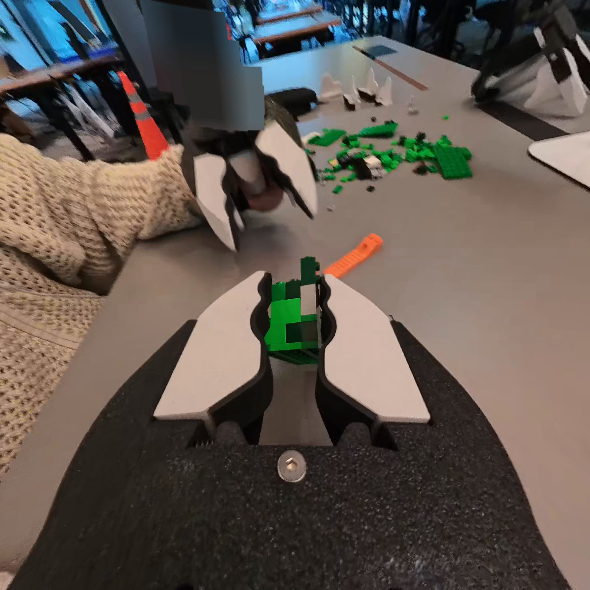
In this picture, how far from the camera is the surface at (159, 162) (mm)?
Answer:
302 millimetres
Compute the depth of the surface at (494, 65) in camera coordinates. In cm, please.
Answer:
40.8 centimetres
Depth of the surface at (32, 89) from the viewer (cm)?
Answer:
233.6 centimetres
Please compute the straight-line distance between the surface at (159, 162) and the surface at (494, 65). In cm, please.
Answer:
55.1 centimetres
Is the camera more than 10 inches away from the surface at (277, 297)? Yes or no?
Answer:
no
